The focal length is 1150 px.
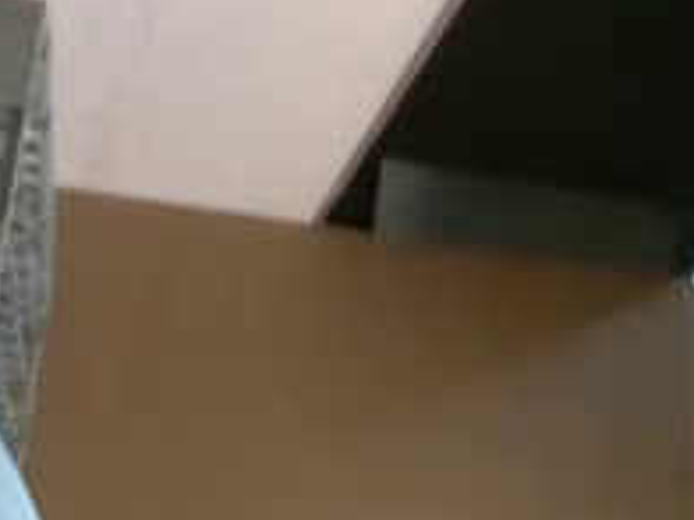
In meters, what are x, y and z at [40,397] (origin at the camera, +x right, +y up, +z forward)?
(-0.304, -0.136, 1.116)

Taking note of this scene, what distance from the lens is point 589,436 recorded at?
1.261 metres

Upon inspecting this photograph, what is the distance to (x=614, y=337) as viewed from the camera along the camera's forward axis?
1302 millimetres

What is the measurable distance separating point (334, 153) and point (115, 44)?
0.873ft

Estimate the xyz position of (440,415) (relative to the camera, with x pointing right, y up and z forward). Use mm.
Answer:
(90, -161, 1227)

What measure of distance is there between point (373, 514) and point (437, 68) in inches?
18.07

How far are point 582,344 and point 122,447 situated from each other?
19.45 inches

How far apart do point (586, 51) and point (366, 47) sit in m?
0.244

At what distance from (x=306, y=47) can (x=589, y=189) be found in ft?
1.484

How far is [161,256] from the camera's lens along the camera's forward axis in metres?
1.201

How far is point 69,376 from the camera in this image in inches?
44.74

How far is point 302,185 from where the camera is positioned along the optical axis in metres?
1.180

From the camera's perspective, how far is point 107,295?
1173 mm

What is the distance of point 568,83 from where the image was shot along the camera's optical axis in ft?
3.646

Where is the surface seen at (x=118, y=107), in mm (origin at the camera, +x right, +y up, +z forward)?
(-202, 135, 1019)

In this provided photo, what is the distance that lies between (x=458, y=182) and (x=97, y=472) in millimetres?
487

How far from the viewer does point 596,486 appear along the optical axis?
4.091ft

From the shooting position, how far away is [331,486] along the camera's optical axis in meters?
1.174
